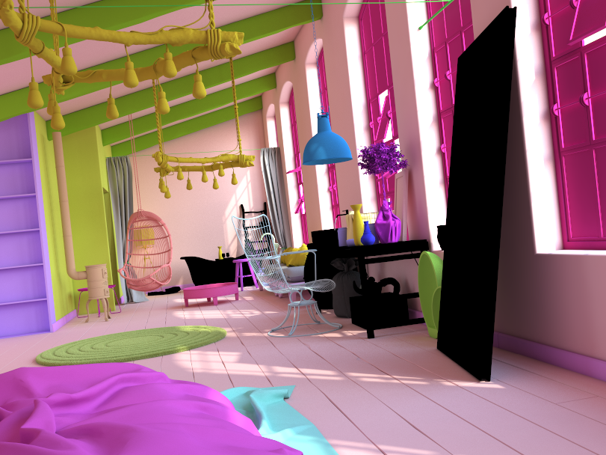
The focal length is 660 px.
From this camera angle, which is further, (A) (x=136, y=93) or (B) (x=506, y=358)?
(A) (x=136, y=93)

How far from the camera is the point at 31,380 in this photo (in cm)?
304

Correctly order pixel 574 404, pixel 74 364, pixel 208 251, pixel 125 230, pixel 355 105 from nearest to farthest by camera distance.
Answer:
1. pixel 574 404
2. pixel 74 364
3. pixel 355 105
4. pixel 125 230
5. pixel 208 251

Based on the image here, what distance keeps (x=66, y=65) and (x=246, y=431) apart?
8.94ft

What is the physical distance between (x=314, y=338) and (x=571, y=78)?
128 inches

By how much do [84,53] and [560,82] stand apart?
5.60 metres

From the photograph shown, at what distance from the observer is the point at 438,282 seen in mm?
5328

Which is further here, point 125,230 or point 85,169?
point 125,230

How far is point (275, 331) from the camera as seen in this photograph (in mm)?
6840

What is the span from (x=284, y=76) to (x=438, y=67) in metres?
6.40

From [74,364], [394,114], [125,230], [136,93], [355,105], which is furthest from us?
[125,230]

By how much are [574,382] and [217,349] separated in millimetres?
3357

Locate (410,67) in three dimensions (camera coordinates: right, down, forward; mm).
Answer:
(982, -1455, 6051)

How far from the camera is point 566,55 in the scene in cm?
410

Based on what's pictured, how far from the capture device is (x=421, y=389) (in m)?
3.89

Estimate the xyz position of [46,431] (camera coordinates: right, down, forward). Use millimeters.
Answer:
(-798, 634, 2067)

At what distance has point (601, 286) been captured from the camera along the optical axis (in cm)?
363

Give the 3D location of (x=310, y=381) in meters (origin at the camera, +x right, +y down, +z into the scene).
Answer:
(0.05, 1.03, 4.43)

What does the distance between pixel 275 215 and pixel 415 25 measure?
7.40 metres

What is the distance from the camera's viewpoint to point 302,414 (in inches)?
143

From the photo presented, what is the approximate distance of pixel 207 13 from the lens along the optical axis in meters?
7.97

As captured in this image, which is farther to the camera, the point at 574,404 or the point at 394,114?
the point at 394,114

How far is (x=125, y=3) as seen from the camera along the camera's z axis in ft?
21.2
